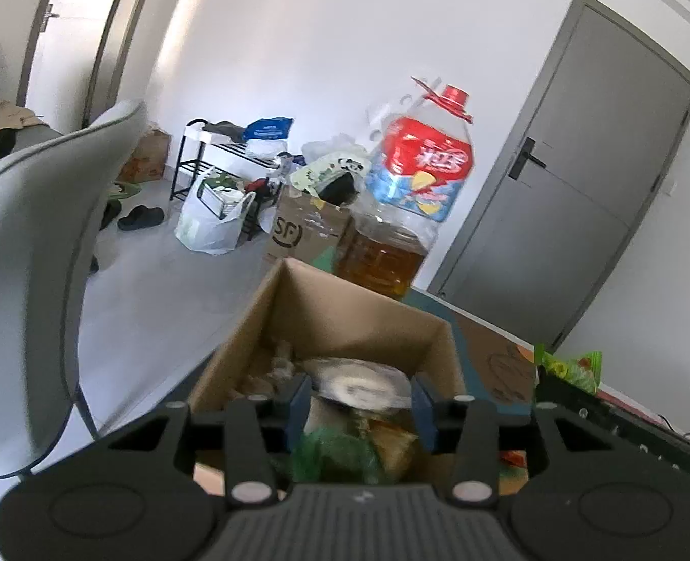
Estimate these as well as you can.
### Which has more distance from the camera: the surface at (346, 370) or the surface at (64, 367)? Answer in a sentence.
Comparing how far the surface at (64, 367) and the surface at (346, 370) are from the camera, the farther is the surface at (64, 367).

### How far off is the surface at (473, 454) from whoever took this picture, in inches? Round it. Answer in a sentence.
Looking through the camera, the surface at (473, 454) is about 3 inches away.

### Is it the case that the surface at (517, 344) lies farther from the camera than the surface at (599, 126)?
Nope

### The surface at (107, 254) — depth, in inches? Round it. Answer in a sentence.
From the lens, the surface at (107, 254) is about 59 inches away.

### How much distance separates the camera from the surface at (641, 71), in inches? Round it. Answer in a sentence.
Looking through the camera, the surface at (641, 71) is about 49 inches away.

